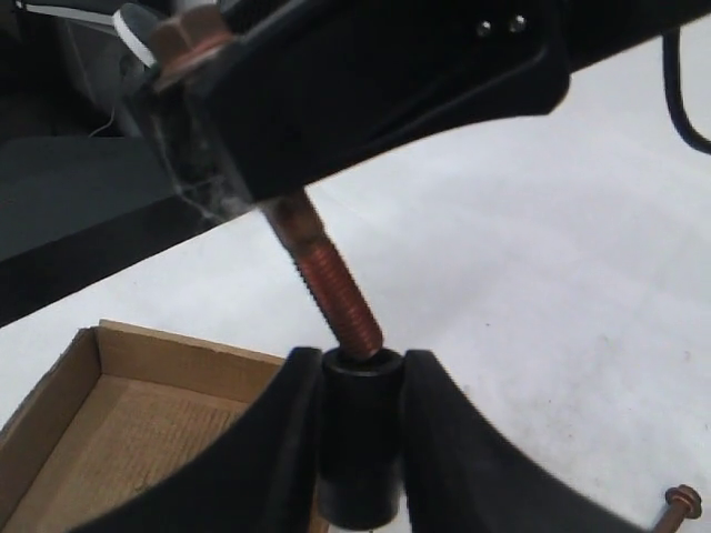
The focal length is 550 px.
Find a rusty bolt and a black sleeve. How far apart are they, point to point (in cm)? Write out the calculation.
Rusty bolt: at (336, 293), depth: about 10.2 cm
Black sleeve: at (361, 455), depth: about 10.5 cm
Offset across the image: about 3.2 cm
Depth offset = 10.5 - 10.2 = 0.3 cm
Straight-line distance = sqrt(offset across the image^2 + depth offset^2) = sqrt(3.2^2 + 0.3^2) = 3.2 cm
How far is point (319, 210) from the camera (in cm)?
48.6
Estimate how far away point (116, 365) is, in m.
0.325
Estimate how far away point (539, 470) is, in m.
0.075
